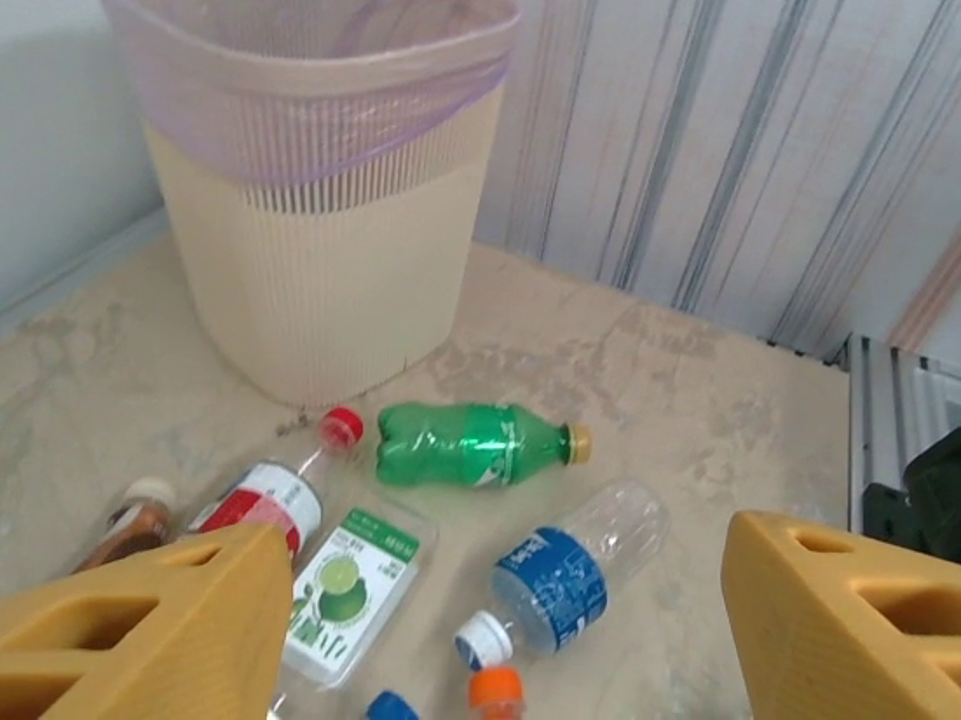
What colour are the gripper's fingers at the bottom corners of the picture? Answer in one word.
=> Yellow
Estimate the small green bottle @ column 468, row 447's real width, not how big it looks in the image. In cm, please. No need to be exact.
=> 6 cm
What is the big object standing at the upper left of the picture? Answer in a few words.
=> A trash bin with a liner
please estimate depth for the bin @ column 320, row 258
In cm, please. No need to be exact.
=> 46 cm
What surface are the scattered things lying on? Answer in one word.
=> Floor
